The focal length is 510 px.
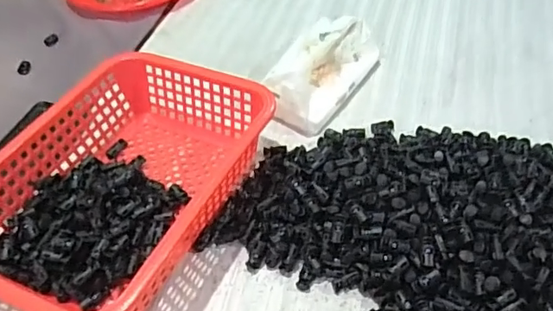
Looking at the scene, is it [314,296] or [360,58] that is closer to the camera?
[314,296]

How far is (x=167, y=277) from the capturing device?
47.5cm

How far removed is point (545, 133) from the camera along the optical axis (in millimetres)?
563

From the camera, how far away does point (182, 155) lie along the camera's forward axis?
590mm

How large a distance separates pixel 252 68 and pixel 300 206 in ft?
0.829

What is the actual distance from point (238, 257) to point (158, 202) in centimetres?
10.4

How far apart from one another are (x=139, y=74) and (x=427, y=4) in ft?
1.414

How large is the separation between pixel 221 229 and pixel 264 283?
2.84 inches

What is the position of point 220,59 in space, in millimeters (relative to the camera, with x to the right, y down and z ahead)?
(-75, -131, 705)

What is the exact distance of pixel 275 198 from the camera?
0.509m

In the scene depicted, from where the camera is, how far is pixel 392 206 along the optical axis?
470 mm

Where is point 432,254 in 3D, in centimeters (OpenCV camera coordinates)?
(13.8, 8.7, 44.0)

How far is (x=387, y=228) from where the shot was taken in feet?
1.508

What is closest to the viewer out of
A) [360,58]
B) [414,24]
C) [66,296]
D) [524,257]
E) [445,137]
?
[524,257]

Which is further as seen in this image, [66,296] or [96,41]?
[96,41]

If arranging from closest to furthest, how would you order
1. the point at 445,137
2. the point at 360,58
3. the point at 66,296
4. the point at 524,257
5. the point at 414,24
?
the point at 524,257
the point at 66,296
the point at 445,137
the point at 360,58
the point at 414,24

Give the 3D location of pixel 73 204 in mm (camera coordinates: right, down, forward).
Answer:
(-202, 49, 524)

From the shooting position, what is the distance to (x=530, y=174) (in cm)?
49.2

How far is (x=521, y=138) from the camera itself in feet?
1.829

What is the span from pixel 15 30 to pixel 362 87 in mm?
514

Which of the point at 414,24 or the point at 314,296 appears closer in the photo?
the point at 314,296

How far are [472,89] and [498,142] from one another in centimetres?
9.9

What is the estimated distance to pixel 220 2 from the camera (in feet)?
2.645
